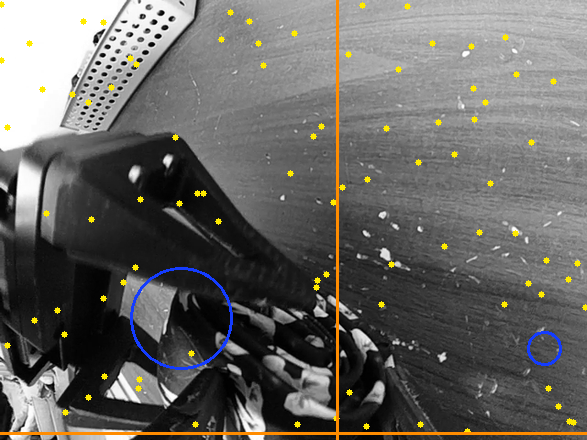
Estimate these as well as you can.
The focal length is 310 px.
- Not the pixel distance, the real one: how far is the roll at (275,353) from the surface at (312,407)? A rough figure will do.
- 2 cm
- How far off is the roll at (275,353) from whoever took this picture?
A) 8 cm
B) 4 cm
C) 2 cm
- A) 8 cm
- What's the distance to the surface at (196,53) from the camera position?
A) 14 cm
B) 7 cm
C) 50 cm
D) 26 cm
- D) 26 cm
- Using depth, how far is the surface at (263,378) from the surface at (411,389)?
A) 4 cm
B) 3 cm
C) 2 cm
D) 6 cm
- A) 4 cm
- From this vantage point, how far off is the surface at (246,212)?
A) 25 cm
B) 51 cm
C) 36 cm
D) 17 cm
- D) 17 cm
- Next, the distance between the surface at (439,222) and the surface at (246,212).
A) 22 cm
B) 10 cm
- B) 10 cm
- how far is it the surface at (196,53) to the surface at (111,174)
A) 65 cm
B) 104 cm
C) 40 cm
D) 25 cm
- D) 25 cm
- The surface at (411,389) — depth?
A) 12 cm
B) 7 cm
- B) 7 cm
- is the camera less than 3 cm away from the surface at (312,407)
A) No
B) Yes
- A) No
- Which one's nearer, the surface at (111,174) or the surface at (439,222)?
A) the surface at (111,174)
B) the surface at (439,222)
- A) the surface at (111,174)
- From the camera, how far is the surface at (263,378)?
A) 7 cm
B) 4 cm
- A) 7 cm
